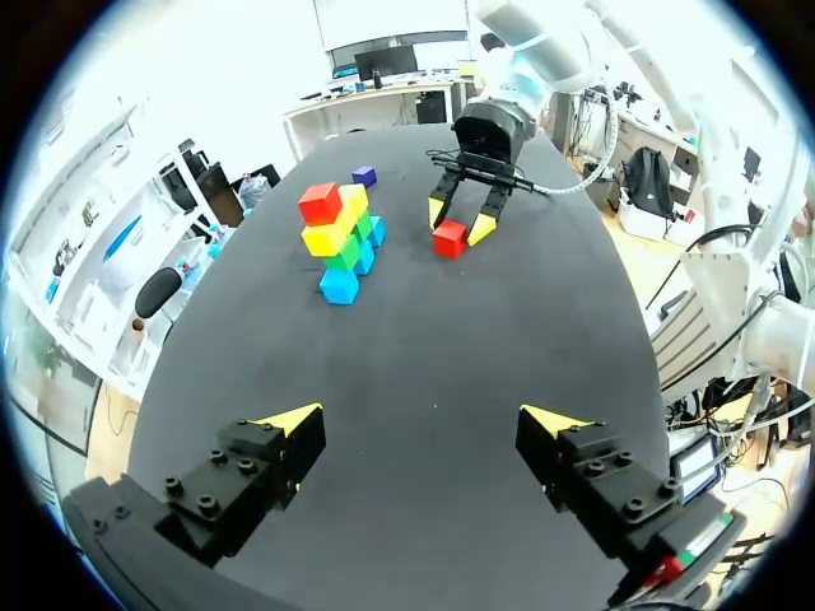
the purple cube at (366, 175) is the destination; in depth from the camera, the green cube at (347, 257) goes farther
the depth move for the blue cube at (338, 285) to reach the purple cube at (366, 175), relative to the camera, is farther
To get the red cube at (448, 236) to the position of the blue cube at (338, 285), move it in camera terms 4.7 inches to the left, 2.3 inches down and 1.0 inches back.
